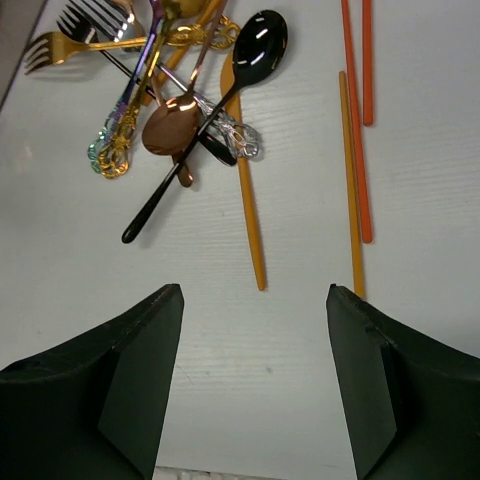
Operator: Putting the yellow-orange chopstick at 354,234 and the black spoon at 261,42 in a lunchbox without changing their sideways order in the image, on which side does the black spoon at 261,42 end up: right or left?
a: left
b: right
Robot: a: left
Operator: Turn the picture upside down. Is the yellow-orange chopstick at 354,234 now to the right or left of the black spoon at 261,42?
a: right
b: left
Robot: b: left
